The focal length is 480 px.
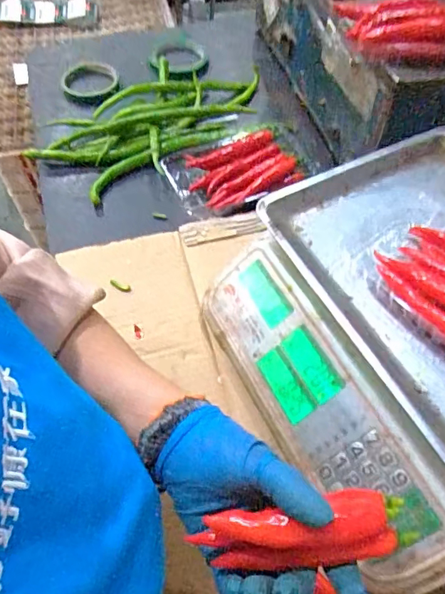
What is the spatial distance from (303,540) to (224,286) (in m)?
0.27

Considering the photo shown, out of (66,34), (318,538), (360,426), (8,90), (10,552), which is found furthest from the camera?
(66,34)

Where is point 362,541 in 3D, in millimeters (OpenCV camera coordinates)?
(82, 142, 273)

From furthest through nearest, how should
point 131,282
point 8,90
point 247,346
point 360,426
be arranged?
point 8,90 > point 131,282 > point 247,346 > point 360,426

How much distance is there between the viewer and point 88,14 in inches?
46.85

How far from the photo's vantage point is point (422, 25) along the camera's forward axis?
47.3cm

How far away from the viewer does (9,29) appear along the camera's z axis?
3.918 ft

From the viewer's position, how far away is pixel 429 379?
0.37m

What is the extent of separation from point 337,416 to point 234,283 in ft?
0.55

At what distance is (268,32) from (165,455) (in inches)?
26.90

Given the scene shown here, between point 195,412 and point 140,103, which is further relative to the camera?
point 140,103

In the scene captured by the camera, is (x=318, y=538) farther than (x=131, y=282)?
No

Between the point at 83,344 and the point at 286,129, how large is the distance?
0.45 meters

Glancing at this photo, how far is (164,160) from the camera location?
629 mm

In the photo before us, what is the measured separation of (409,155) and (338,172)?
85 millimetres

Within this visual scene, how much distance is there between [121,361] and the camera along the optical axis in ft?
1.19

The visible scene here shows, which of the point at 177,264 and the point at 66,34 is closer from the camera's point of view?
the point at 177,264

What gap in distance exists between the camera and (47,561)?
0.21 meters

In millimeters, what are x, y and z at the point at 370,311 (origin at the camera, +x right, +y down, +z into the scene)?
(126, 12, 400)

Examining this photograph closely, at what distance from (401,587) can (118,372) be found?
26.3 cm

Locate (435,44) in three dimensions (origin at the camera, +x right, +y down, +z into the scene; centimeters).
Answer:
(21.3, -25.1, 47.5)

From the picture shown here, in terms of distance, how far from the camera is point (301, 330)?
434mm

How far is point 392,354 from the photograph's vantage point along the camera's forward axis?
14.90 inches
